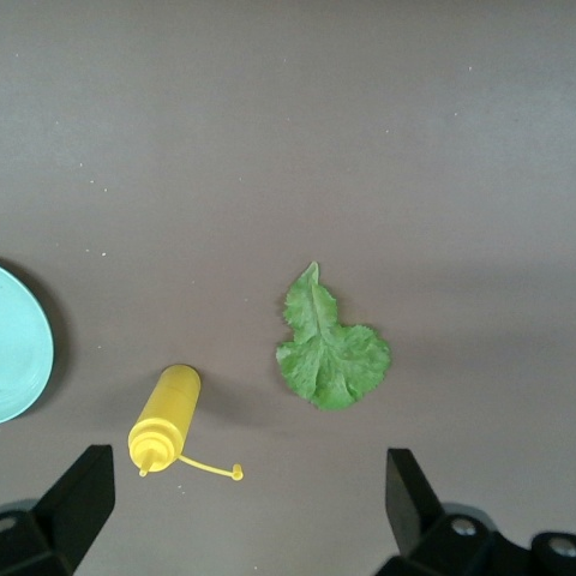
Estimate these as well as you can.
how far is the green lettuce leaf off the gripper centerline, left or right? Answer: right: 7.0cm
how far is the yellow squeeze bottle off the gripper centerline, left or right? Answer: left: 9.0cm
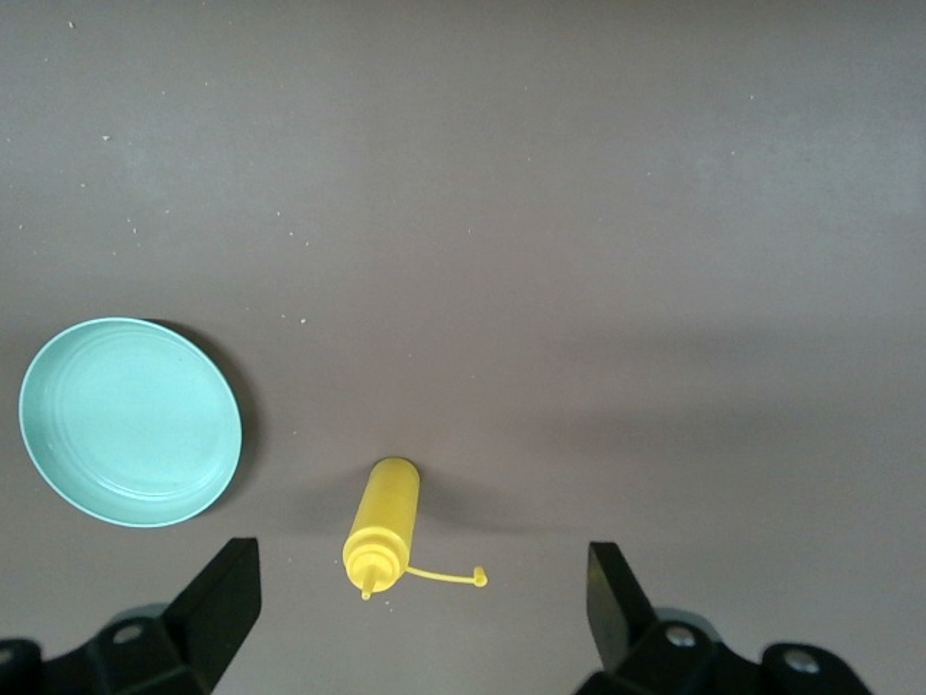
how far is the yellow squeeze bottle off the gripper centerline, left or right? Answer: left: 4.6cm
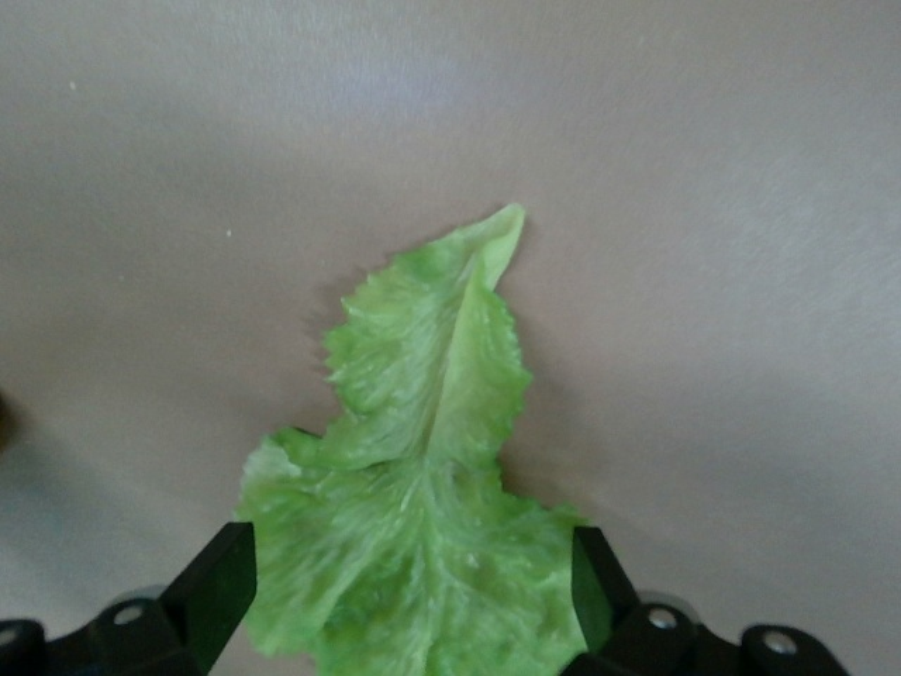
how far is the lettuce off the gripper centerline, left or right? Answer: left: 0.6cm
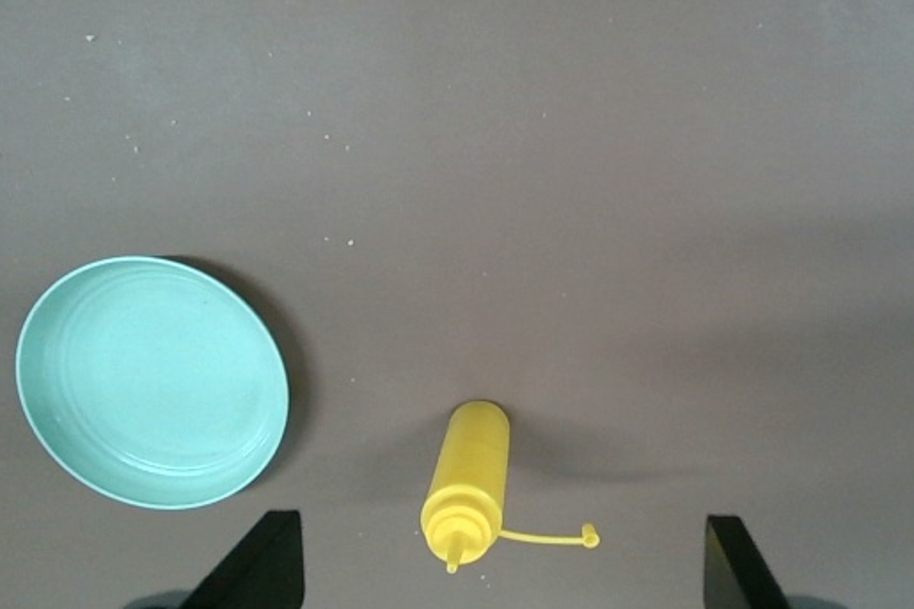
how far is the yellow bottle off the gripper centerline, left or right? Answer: left: 3.7cm
